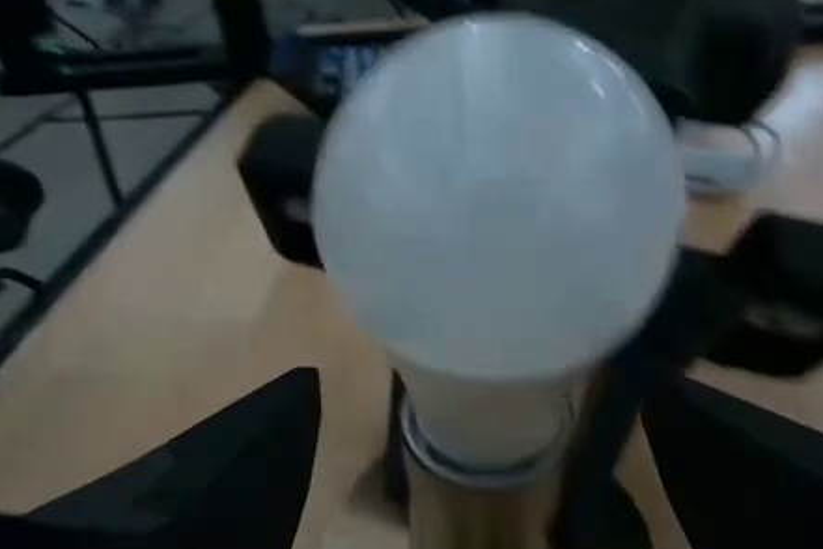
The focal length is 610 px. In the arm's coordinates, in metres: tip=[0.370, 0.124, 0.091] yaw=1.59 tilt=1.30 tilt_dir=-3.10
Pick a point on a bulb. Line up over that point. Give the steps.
Bulb: pixel (501, 211)
Going straight down, the gripper lands at: (482, 474)
Gap right in the image ≈ 0.004 m
Gap up in the image ≈ -0.006 m, ignoring height (the point only appears above the landing spot because of the viewpoint)
Image right, in the arm's axes = (cos(yaw), sin(yaw)) = (cos(1.59), sin(1.59)) = (-0.019, 1.000)
Image up, in the arm's axes = (-sin(yaw), cos(yaw)) = (-1.000, -0.019)
Move = gap right × image right + gap up × image up = 0.004 × (-0.019, 1.000) + (-0.006) × (-1.000, -0.019) = (0.006, 0.004) m
Target = tip + move = (0.370, 0.124) + (0.006, 0.004) = (0.376, 0.128) m
Length of the move = √(0.006² + 0.004²) = 0.007 m
Lined up already (within 0.02 m)? 0.007 < 0.02, so yes
